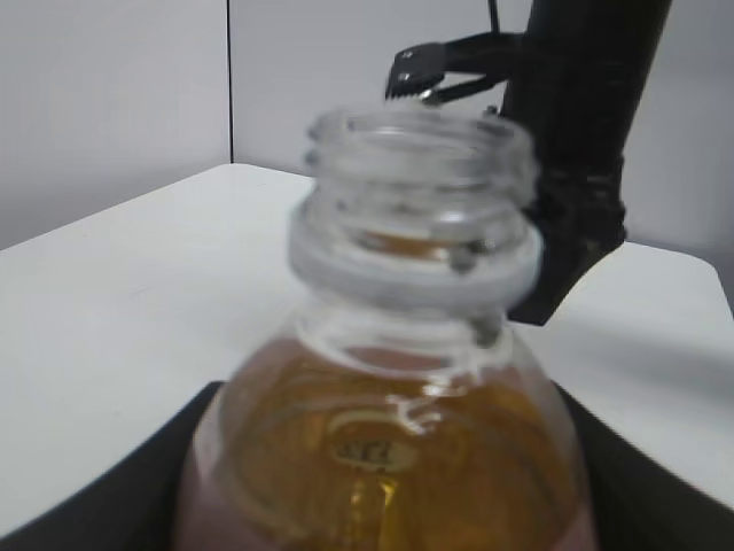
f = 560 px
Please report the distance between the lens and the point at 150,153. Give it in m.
roughly 0.522 meters
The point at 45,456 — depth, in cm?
roughly 22.7 centimeters
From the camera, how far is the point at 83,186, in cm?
roughly 46.7 centimeters
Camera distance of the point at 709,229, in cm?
roughly 47.6 centimeters
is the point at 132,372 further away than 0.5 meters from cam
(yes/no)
no
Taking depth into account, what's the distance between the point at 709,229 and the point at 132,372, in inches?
roughly 17.9 inches
